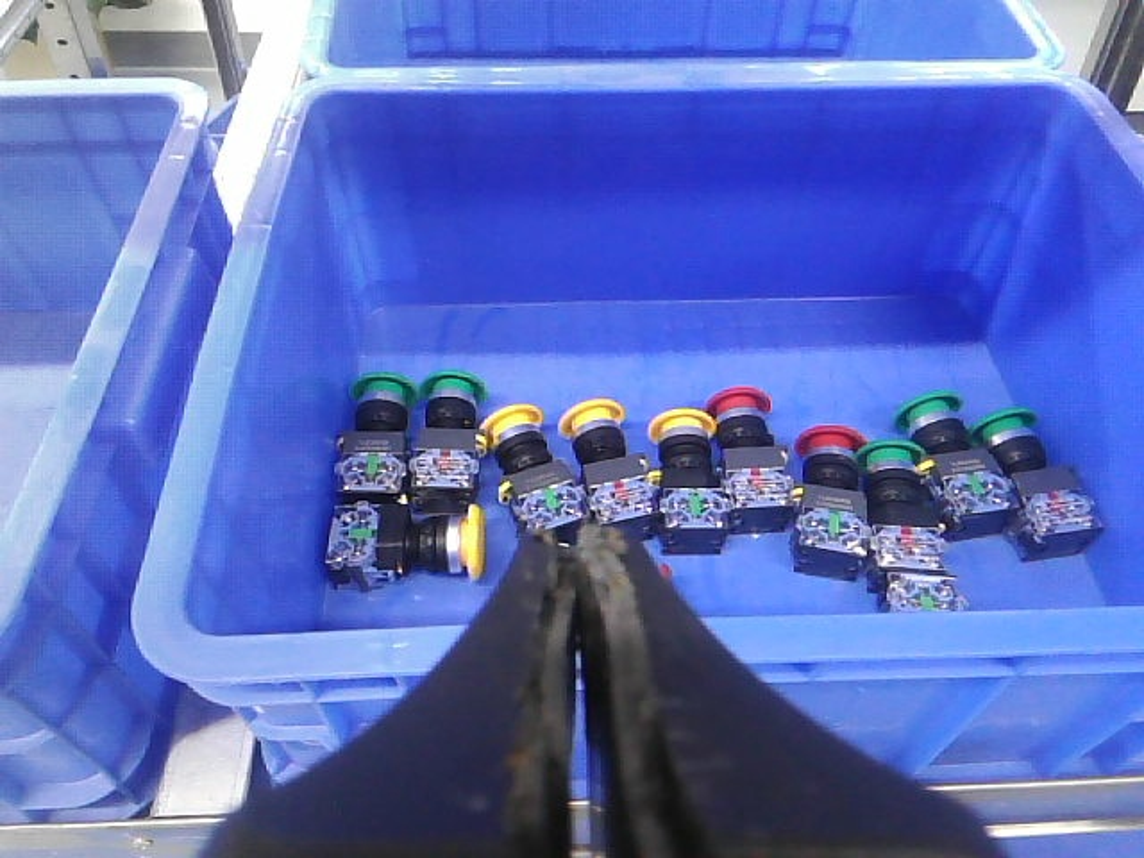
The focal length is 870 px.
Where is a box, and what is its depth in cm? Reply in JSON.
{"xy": [354, 34], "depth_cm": 56.2}
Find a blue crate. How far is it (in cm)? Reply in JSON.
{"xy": [113, 224], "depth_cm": 51.2}
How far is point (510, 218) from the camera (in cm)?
52.3
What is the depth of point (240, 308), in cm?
35.2
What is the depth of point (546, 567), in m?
0.105
